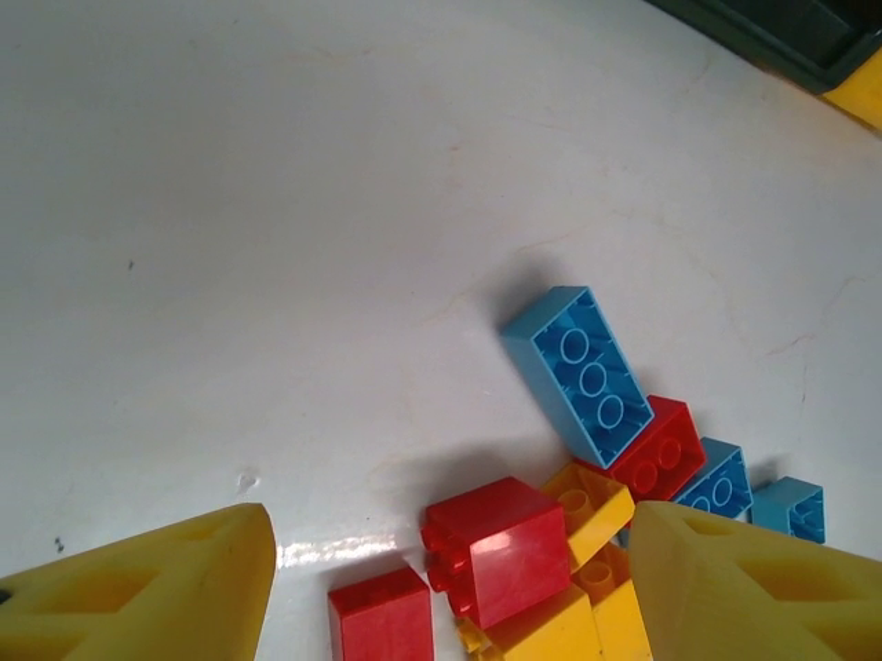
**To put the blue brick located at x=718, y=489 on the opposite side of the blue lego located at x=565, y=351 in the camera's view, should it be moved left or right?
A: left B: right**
A

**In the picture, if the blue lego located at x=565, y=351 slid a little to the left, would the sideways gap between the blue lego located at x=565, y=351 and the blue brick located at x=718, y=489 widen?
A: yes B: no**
A

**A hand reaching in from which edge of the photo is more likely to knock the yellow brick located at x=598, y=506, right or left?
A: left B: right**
B

